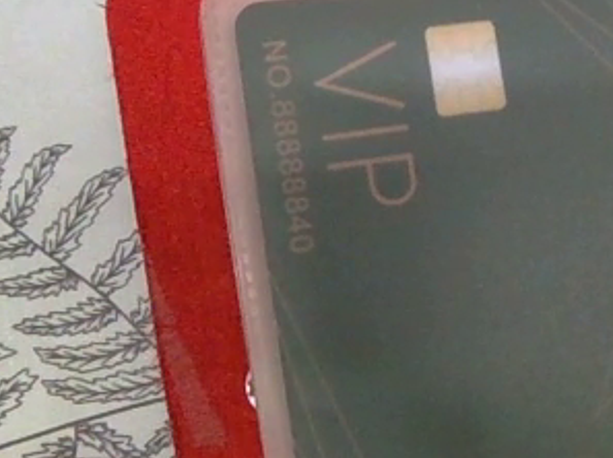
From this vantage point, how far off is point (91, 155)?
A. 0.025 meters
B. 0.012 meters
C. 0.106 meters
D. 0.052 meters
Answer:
C
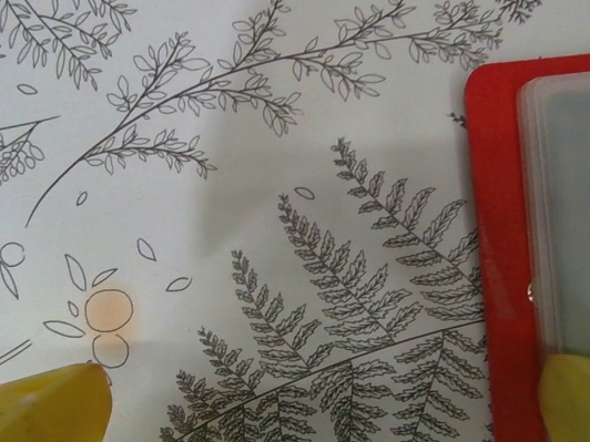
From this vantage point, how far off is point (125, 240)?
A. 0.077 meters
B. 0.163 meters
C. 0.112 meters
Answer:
C
